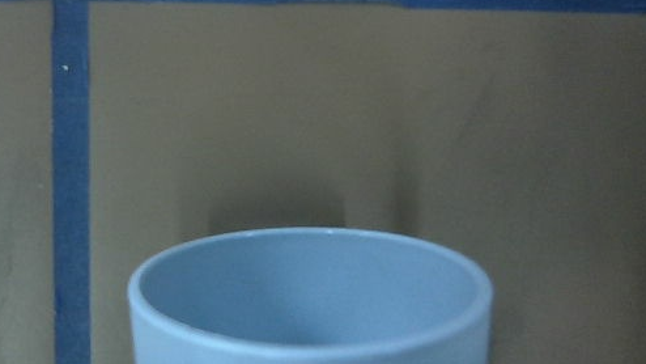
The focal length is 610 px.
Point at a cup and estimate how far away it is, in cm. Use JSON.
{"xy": [311, 359], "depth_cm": 9.6}
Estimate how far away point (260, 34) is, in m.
0.168
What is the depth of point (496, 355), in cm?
18.1
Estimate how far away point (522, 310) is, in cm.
18.0
